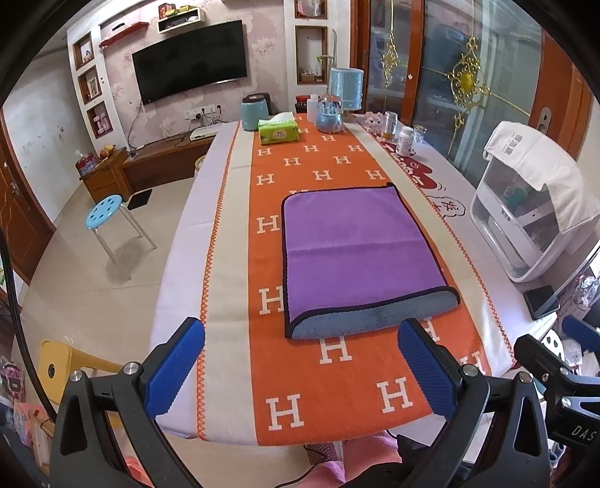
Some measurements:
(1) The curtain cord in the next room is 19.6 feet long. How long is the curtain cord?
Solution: 19.6 feet
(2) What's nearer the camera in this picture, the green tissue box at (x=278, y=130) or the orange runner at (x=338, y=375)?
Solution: the orange runner
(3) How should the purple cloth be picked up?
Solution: Pinch an edge and lift gently.
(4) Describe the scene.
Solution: A long table with an orange runner patterned with white letters stands in a living area, with a purple cloth laid on it. A tissue box and several containers sit at the far end, and a TV hangs on the wall behind. Two black gripper arms with blue pads reach in from the bottom.
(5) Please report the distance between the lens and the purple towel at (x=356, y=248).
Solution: 42.0 cm
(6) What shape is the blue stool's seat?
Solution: Round
